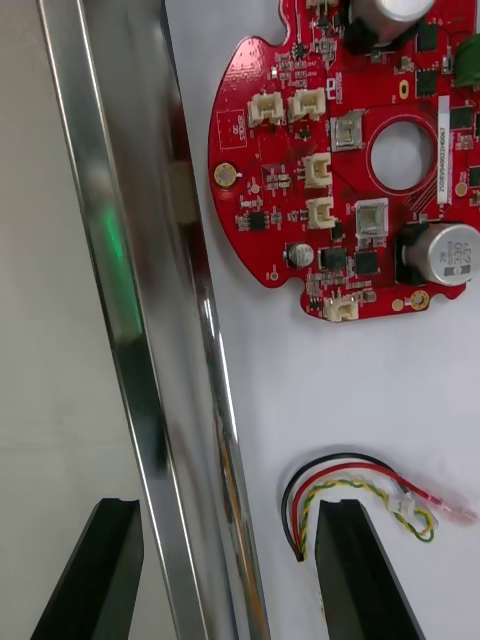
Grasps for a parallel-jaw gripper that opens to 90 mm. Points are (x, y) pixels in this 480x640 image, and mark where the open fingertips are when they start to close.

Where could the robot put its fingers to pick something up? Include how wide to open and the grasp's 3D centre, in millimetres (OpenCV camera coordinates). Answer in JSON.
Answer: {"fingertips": [[215, 110], [353, 112]], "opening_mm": 36, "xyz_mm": [14, -54, 101]}

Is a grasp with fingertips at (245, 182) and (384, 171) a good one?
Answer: Yes

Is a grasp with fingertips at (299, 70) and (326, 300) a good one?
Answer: No

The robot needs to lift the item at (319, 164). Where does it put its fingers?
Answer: [[265, 198], [367, 187]]

